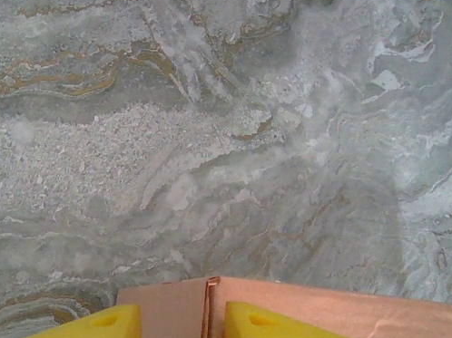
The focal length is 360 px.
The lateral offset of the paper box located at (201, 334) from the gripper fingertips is 0.5 cm right.
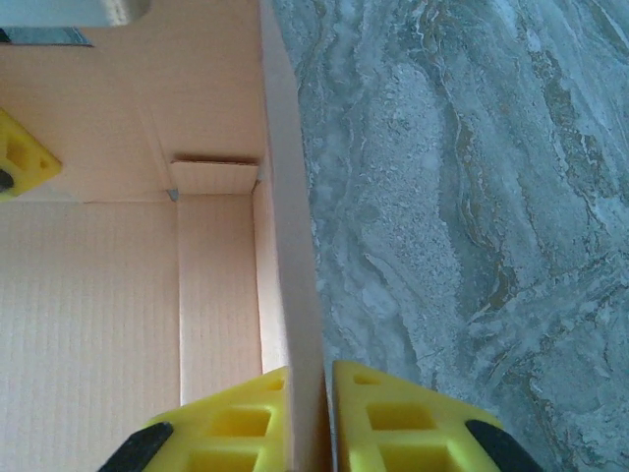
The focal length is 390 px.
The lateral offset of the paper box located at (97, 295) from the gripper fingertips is 9.9 cm left.
